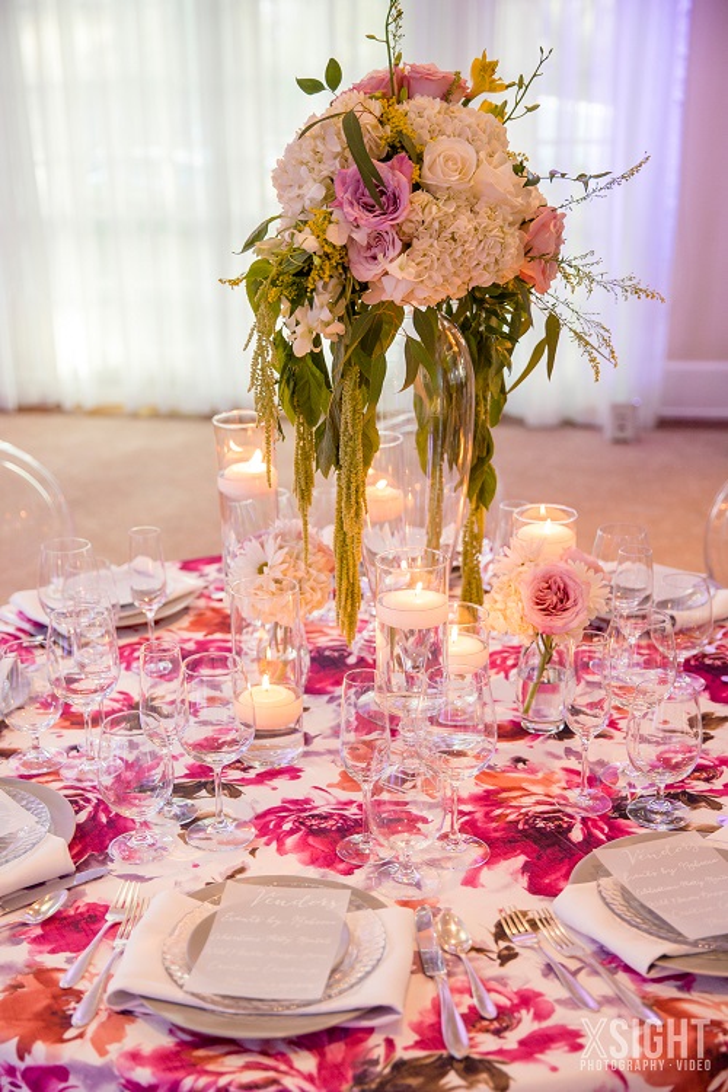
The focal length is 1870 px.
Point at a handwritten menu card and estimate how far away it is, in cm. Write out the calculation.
Location: (271, 942)
Endpoints: (187, 982), (345, 912)
Size in the image = √((345 − 187)² + (982 − 912)²) = 173 px
Real size ≈ 16.9 cm
Distance from the camera = focal length × real size / size in the image = 1870 × 16.9 / 173 = 182.7 cm
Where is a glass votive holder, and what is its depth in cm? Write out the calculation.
Location: (409, 620)
Endpoints: (402, 712), (415, 549)
Size in the image = √((415 − 402)² + (712 − 549)²) = 164 px
Real size ≈ 19.1 cm
Distance from the camera = focal length × real size / size in the image = 1870 × 19.1 / 164 = 217.8 cm
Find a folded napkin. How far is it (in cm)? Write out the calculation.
Location: (162, 987)
Endpoints: (121, 958), (406, 976)
Size in the image = √((406 − 121)² + (976 − 958)²) = 286 px
Real size ≈ 27.3 cm
Distance from the camera = focal length × real size / size in the image = 1870 × 27.3 / 286 = 178.5 cm
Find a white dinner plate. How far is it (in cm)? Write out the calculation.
Location: (258, 1021)
Endpoints: (203, 1033), (360, 890)
Size in the image = √((360 − 203)² + (1033 − 890)²) = 212 px
Real size ≈ 19.7 cm
Distance from the camera = focal length × real size / size in the image = 1870 × 19.7 / 212 = 173.8 cm
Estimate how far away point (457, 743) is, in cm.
203.1
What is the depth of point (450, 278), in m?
2.17
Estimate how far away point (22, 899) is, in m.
1.95
